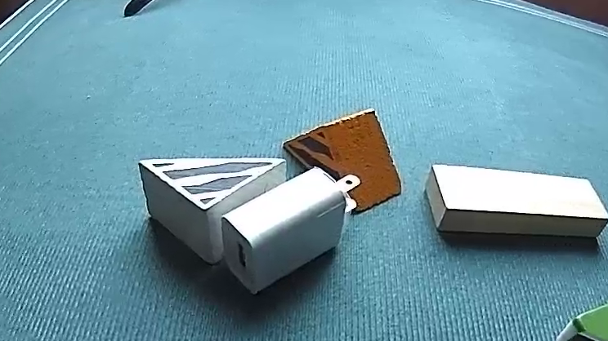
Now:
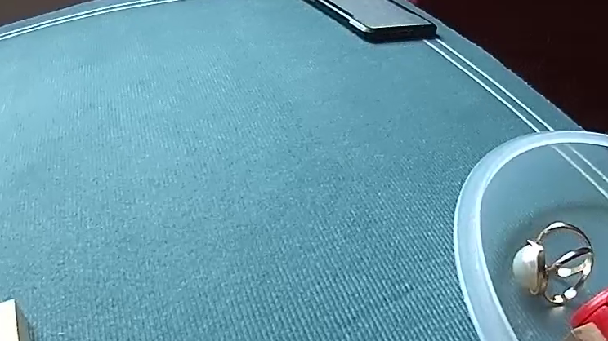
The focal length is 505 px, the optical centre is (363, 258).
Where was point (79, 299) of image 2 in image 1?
[603, 201]
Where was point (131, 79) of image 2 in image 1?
[561, 69]
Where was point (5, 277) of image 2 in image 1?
[540, 166]
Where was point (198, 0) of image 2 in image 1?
[567, 25]
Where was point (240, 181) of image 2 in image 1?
out of view
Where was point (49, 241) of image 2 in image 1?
[564, 156]
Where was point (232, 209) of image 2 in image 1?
out of view
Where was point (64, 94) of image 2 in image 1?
[513, 57]
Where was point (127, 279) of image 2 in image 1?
out of view
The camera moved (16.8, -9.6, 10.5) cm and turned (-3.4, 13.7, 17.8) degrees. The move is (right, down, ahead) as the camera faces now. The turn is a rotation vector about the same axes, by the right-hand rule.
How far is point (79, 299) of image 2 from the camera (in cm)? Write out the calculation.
Same point in image 1: (603, 201)
Lens distortion: too large to triangulate
Depth ≈ 18.1 cm
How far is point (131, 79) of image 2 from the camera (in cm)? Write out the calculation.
Same point in image 1: (561, 69)
Lens distortion: too large to triangulate
Depth ≈ 29.4 cm
